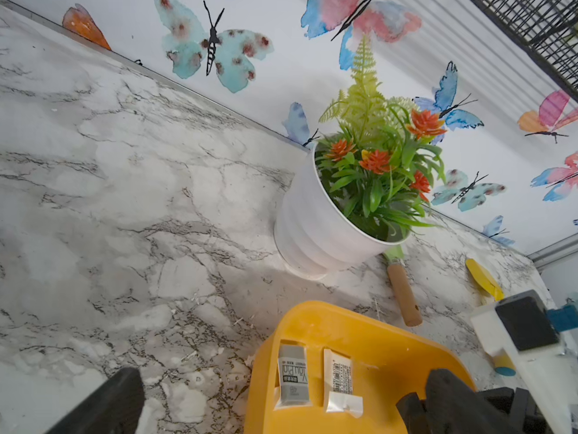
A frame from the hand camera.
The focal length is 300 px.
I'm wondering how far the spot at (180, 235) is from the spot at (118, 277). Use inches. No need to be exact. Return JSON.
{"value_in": 3}
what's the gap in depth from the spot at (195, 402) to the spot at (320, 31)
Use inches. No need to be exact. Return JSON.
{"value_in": 6}
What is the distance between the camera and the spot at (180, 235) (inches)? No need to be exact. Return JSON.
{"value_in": 12}
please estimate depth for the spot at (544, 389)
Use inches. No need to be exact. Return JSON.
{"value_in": 7}
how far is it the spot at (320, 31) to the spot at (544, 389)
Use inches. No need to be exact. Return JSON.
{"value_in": 16}
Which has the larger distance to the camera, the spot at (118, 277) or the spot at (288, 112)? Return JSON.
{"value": "spot at (288, 112)"}
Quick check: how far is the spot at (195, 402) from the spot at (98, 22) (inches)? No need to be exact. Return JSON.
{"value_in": 17}
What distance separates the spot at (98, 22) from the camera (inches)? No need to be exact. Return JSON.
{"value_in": 15}
